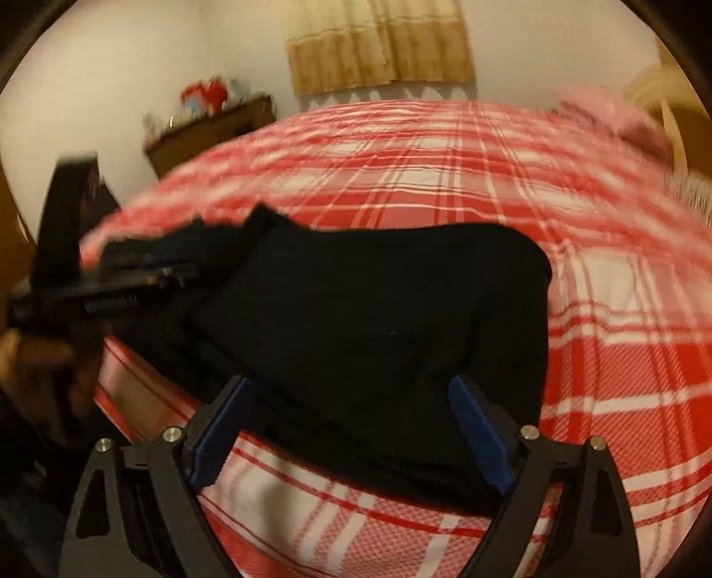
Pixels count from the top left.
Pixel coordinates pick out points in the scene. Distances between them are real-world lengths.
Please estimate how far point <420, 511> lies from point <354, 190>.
293 millimeters.
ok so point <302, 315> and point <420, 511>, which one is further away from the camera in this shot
Point <302, 315>.
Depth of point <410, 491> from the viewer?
90 millimeters.
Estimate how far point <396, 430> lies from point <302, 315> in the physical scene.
82 millimeters.
